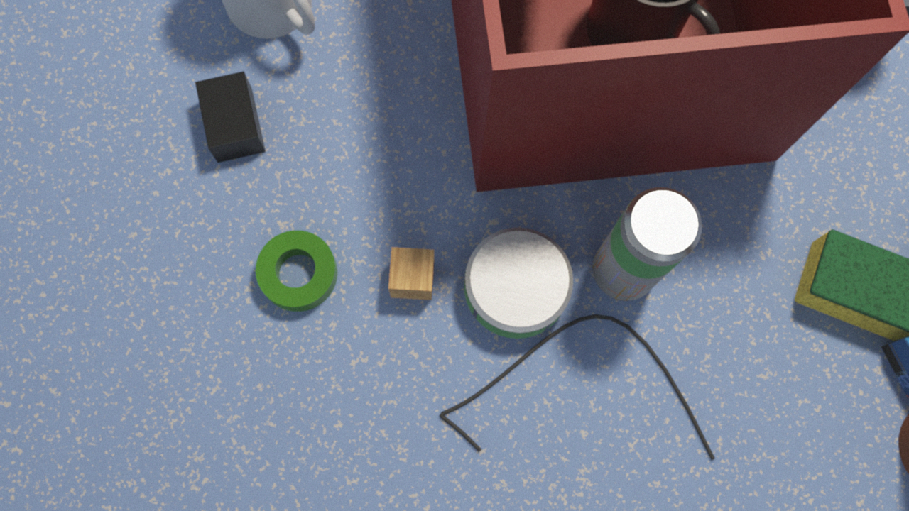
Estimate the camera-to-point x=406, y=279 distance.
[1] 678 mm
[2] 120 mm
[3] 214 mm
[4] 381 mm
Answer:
1
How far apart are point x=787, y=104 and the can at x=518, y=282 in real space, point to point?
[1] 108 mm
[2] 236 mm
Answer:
2
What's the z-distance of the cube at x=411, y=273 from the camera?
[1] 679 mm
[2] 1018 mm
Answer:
1
